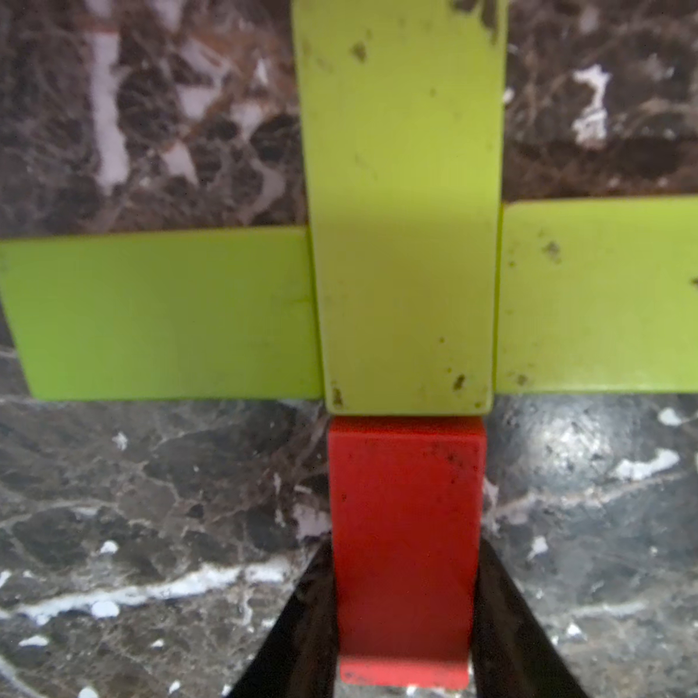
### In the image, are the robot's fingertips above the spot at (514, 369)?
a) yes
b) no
b

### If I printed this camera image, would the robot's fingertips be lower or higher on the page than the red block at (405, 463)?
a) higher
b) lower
b

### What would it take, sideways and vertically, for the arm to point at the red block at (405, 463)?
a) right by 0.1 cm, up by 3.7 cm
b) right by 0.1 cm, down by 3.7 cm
a

